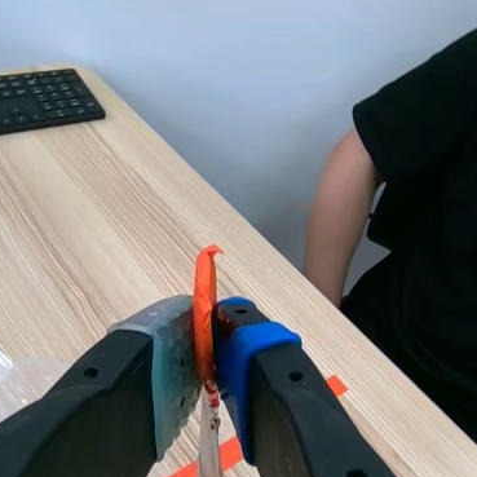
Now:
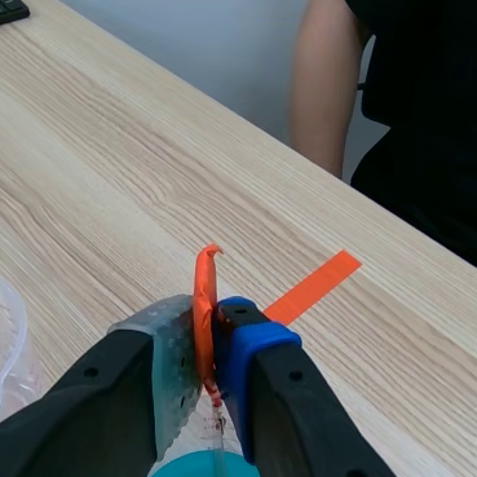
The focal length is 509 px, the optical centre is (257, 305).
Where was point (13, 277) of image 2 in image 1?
[70, 356]
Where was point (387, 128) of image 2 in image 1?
[387, 251]
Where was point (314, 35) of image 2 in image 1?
[337, 177]
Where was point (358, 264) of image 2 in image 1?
[345, 389]
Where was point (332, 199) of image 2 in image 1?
[332, 328]
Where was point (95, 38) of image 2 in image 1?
[156, 147]
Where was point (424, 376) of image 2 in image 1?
out of view
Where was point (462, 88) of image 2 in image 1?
[449, 248]
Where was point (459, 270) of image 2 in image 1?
[424, 407]
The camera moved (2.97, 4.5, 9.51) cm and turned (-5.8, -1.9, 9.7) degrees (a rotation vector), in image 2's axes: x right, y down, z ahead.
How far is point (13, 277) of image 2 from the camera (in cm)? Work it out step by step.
Match in image 1: (70, 356)
Lens distortion: small
With the camera's turn undone = (70, 356) rotated by (5.8, 1.9, -9.7) degrees = (97, 333)
Shift in x = 97 − 13 = 84 px
Pixels from centre = 97 − 257 = -160 px
Depth = (focal length × move right − pixels from centre × move ahead) ÷ shift = (509 × 2.97 − (-160) × 9.51) ÷ 84 = (1511.73 − (-1521.6)) ÷ 84 = 3033.33 ÷ 84 = 36.1 cm
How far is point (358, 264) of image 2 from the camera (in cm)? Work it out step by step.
Match in image 1: (345, 389)
Lens distortion: small
With the camera's turn undone = (345, 389) rotated by (5.8, 1.9, -9.7) degrees = (370, 320)
Shift in y = 320 − 264 = 56 px
Pixels from centre = 320 − 305 = 15 px
Depth = (focal length × move down − pixels from centre × move ahead) ÷ shift = (509 × 4.5 − 15 × 9.51) ÷ 56 = (2290.5 − 142.65) ÷ 56 = 2147.85 ÷ 56 = 38.4 cm
